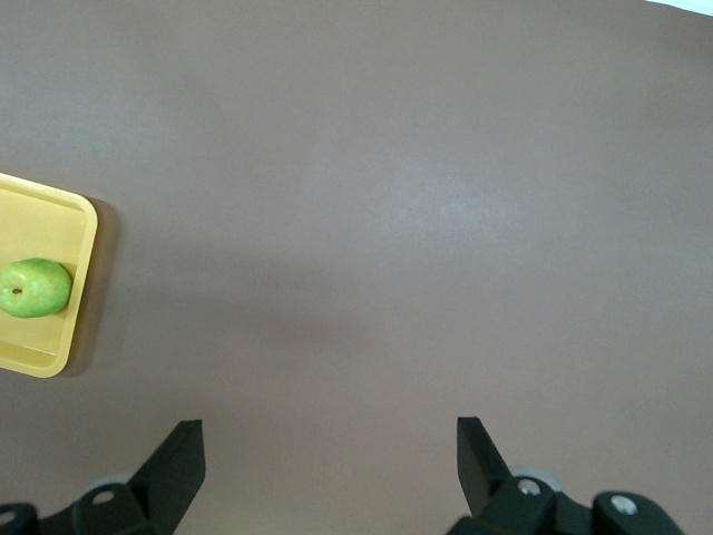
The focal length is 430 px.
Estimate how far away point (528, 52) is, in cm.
57.6
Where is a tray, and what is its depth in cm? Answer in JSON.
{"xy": [76, 240], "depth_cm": 60.4}
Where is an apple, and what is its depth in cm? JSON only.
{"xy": [36, 288], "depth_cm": 54.4}
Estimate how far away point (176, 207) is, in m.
0.603
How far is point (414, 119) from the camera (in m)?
0.588
